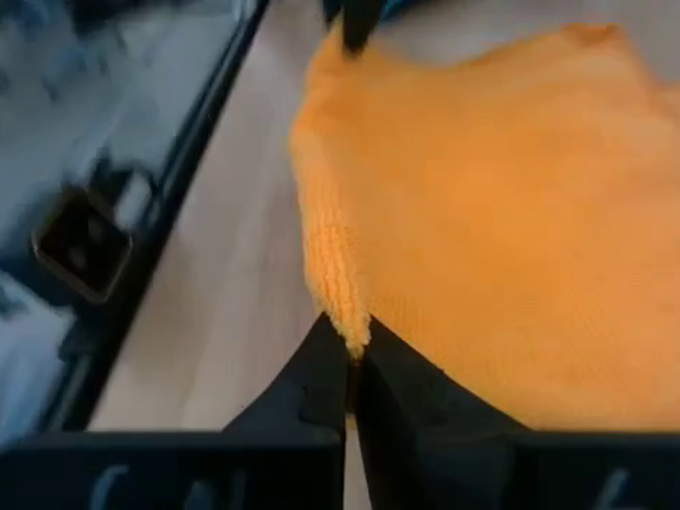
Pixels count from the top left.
Range to the cloth at column 468, row 213?
(a) 628 millimetres (b) 177 millimetres (c) 333 millimetres
b
Would you say point column 254, row 98 or point column 193, row 320 is farther from the camera?
(a) point column 193, row 320 (b) point column 254, row 98
b
What's the z-distance of point column 361, row 40 from the camera?
(a) 102 millimetres (b) 49 millimetres (c) 443 millimetres (d) 213 millimetres
d
What is the true 3D distance from point column 176, row 313 to the cloth at column 468, row 213?
(a) 42 millimetres (b) 75 millimetres (c) 133 millimetres
c
Point column 67, row 390 is how far from the camera?
(a) 193 millimetres (b) 489 millimetres (c) 307 millimetres
a
Is distance camera to point column 285, row 254 smaller than 100 millimetres?
(a) Yes (b) No
b
how far away is point column 449, row 196 from the camera in this shot
(a) 119 millimetres (b) 184 millimetres (c) 283 millimetres
b
dist point column 67, row 390 to point column 193, row 320?
(a) 32 millimetres (b) 119 millimetres (c) 17 millimetres (d) 62 millimetres
d
